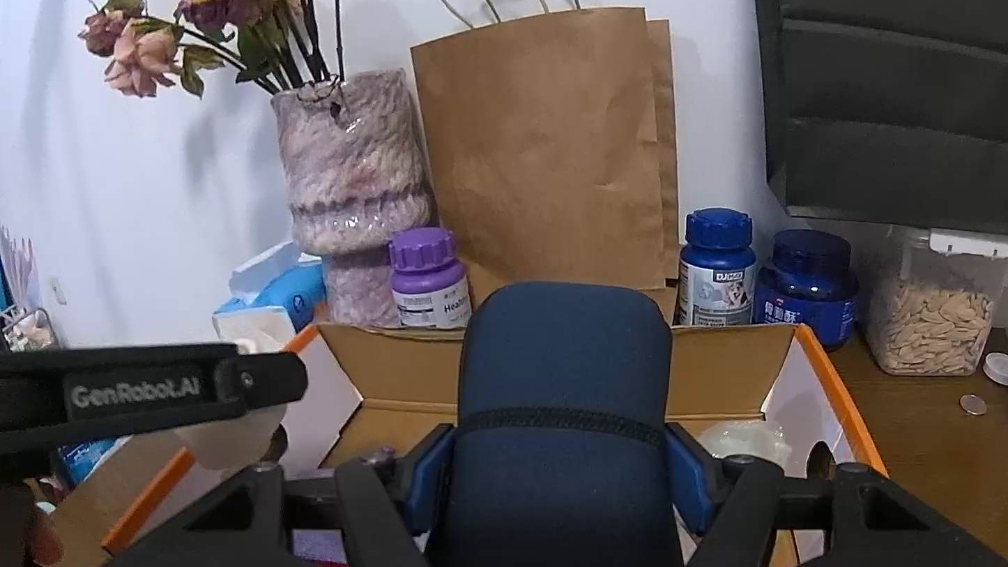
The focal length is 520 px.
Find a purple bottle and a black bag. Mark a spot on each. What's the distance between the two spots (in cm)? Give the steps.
Purple bottle: at (427, 283), depth ≈ 39.8 cm
Black bag: at (921, 32), depth ≈ 23.1 cm
Offset in the image plane ≈ 36.5 cm
Depth offset = 39.8 − 23.1 = 16.7 cm
Total distance = √(offset in the image plane² + depth offset²) = √(36.5² + 16.7²) = 40.1 cm
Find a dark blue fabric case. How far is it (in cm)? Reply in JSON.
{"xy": [562, 367], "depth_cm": 13.4}
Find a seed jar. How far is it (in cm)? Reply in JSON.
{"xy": [935, 311], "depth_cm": 30.9}
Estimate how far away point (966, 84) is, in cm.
23.2
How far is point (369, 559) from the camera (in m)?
0.061
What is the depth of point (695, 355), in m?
0.306
